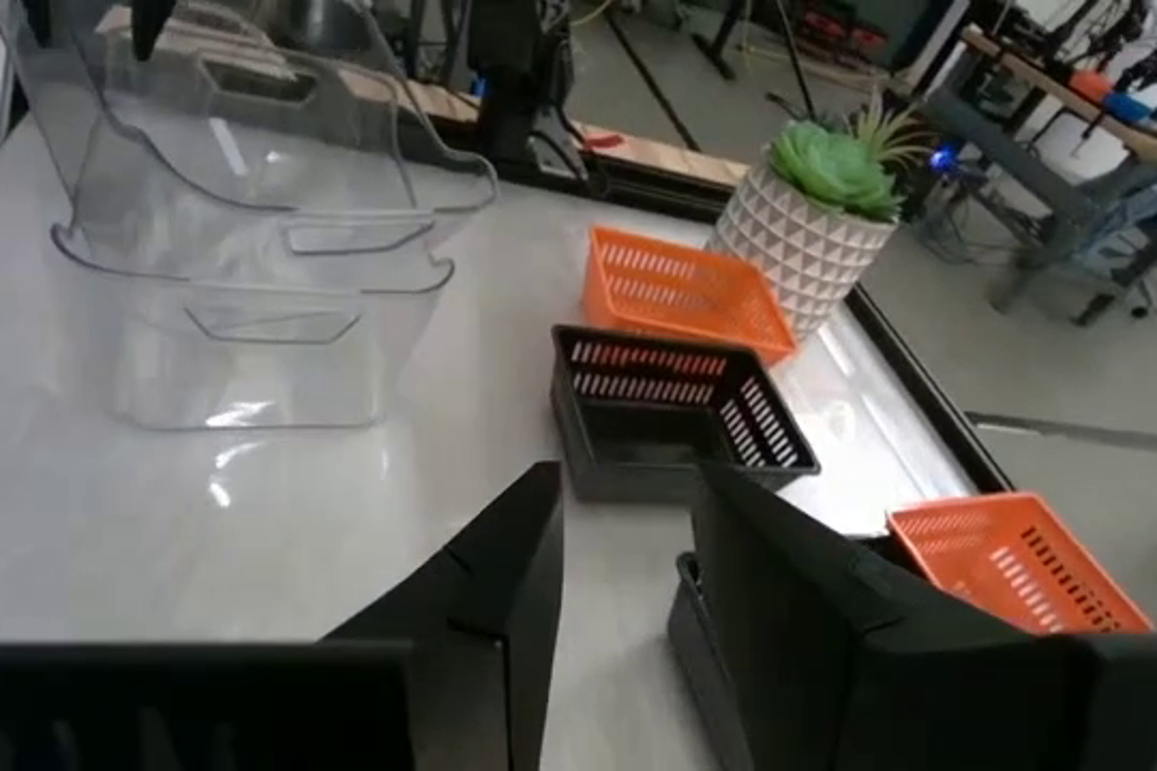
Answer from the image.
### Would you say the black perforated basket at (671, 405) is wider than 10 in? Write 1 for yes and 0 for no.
0

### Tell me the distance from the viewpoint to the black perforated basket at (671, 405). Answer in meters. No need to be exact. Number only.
0.50

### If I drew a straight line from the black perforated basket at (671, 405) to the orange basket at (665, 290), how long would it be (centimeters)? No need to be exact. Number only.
13

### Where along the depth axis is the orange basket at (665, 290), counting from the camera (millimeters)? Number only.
589

